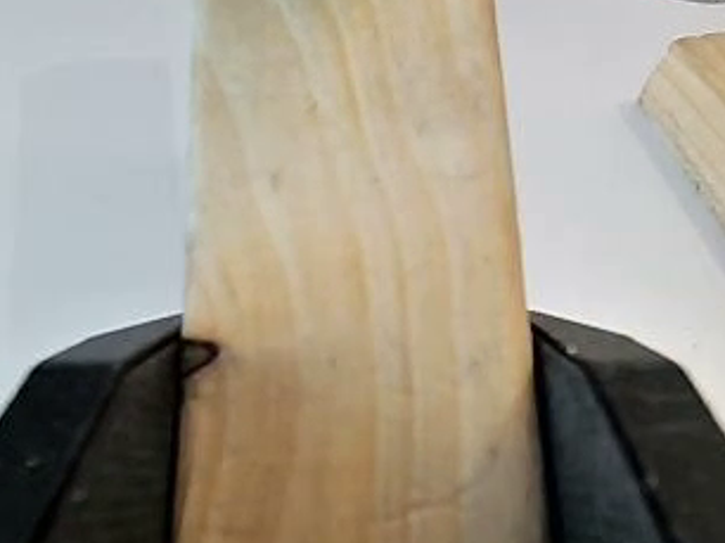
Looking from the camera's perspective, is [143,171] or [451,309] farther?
[143,171]

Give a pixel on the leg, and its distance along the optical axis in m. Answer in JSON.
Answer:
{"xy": [349, 259], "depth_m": 0.089}

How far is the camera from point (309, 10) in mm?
99

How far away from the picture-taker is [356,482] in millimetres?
79

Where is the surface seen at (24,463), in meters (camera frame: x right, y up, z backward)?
(-0.029, -0.017, -0.061)

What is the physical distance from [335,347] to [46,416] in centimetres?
3.3

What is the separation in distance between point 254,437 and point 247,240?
0.080ft

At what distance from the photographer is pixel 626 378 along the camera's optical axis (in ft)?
0.238

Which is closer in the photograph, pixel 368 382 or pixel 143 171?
pixel 368 382

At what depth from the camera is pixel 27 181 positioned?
0.209m

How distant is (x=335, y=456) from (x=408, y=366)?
0.013m

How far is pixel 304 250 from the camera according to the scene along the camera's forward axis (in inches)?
3.52

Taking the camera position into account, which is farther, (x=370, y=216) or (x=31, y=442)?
(x=370, y=216)

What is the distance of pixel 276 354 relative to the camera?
0.279ft

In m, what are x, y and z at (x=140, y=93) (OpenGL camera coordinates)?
(-0.073, 0.058, -0.235)

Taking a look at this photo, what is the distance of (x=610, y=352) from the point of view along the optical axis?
0.079 m

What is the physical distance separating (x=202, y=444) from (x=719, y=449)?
2.09 inches

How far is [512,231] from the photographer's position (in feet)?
0.301
